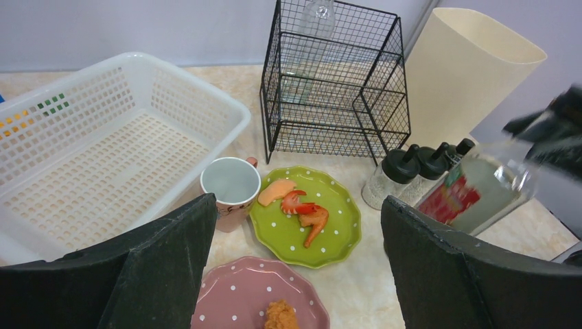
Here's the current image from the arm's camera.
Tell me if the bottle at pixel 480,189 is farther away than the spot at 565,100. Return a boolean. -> True
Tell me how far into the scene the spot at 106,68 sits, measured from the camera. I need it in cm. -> About 48.5 cm from the camera.
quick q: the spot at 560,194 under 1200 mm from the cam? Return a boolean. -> True
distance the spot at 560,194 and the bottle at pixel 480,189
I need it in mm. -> I get 684 mm.
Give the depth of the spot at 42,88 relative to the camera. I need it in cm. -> It's 41.6 cm away.
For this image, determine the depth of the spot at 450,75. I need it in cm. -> That's 57.2 cm.
